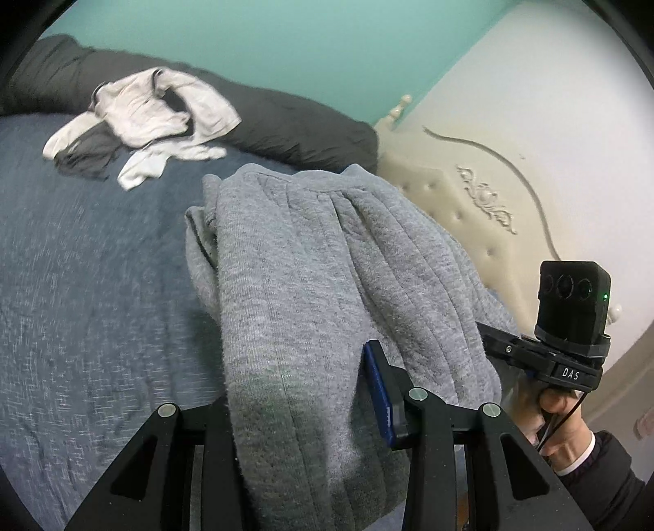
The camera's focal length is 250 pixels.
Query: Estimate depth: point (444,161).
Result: 96.1 cm
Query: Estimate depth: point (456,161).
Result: 91.6 cm
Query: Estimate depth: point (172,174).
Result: 48.0 cm
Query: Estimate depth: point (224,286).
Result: 9.1 cm
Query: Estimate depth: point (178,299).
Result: 32.1 cm
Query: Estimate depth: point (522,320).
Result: 69.8 cm
